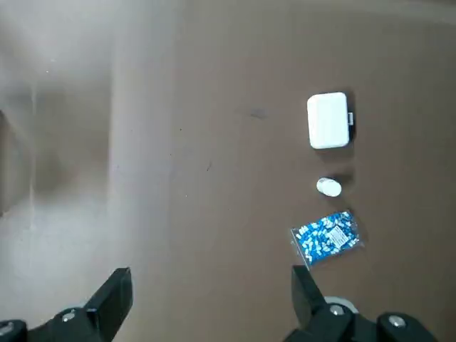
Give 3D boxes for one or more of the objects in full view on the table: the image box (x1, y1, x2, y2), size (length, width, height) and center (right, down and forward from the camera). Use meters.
white round object: [316, 177, 342, 197], [0.032, 0.031, 0.057], [0.204, 0.031, 0.562] m

